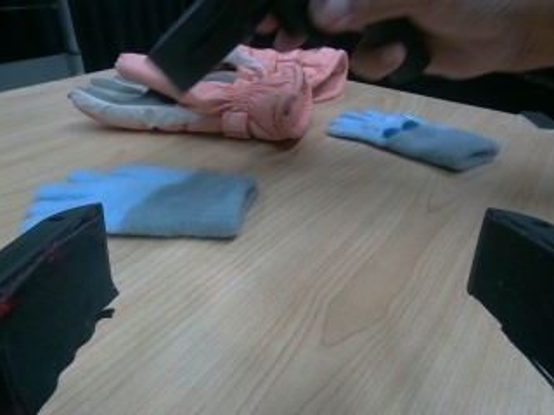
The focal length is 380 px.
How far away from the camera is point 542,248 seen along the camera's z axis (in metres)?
0.073

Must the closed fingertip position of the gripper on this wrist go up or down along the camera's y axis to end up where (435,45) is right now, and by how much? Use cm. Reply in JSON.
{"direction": "up", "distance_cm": 9.7}

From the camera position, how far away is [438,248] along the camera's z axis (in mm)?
212

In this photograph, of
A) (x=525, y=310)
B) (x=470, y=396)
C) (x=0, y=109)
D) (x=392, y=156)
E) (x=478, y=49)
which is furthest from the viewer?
(x=0, y=109)

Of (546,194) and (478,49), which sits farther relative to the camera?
(546,194)

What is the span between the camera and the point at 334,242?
8.34 inches

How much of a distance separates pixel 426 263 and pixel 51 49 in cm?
171.3

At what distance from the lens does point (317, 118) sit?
37.9cm

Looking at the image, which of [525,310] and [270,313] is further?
[270,313]

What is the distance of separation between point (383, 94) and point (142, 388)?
41.5 cm

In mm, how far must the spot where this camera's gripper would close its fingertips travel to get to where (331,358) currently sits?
66

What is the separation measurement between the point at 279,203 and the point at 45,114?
0.281m

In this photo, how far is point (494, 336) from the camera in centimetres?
16.3

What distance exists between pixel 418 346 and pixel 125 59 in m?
0.305

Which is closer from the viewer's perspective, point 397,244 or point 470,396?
point 470,396

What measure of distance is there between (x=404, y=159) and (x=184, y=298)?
0.691ft

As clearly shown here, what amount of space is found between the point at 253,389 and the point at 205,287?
0.185ft

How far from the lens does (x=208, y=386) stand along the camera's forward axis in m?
0.137

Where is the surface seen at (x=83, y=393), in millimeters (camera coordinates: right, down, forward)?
(-70, 67, 131)

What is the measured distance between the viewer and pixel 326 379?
5.60 inches

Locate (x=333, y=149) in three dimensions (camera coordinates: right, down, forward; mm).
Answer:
(46, -48, 317)

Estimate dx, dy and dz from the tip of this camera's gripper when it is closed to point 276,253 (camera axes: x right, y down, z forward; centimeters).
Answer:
(-0.3, 1.7, 8.8)

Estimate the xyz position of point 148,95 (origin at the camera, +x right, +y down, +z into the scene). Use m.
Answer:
(-0.114, -0.099, 0.326)

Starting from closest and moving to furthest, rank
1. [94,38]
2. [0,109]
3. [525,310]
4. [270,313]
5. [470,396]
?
[525,310] → [470,396] → [270,313] → [0,109] → [94,38]

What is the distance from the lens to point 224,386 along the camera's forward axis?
0.137 m

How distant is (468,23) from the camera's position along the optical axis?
0.195 metres

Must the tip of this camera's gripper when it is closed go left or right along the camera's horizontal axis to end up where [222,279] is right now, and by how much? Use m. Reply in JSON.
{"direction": "left", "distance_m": 0.030}
